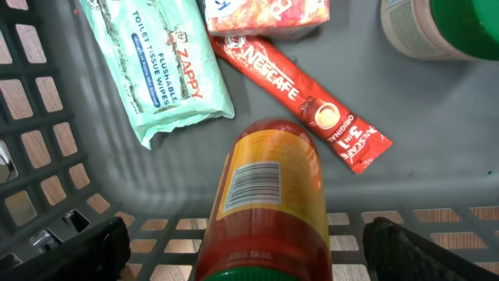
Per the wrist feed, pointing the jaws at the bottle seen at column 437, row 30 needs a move up.
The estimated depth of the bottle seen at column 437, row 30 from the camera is 11 cm.
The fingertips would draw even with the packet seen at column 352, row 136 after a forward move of 9 cm.
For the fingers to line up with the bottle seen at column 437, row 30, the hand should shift 8 cm right.
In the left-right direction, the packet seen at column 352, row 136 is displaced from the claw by 7 cm right.
